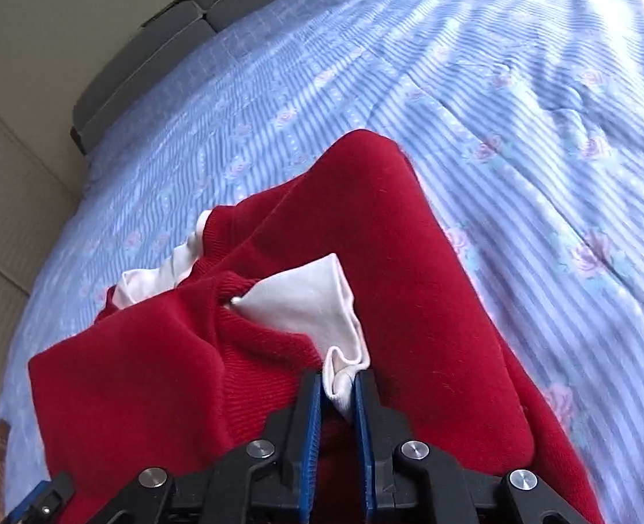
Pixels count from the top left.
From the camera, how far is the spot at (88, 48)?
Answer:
It's about 137.9 cm away.
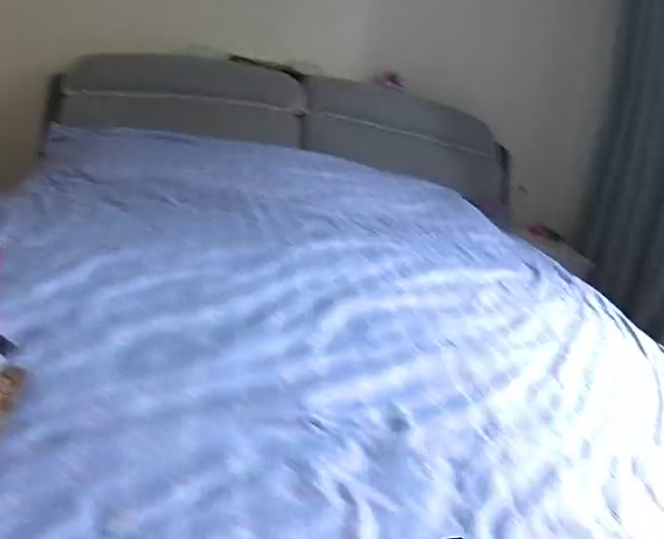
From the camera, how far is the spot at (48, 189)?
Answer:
It's about 124.1 cm away.
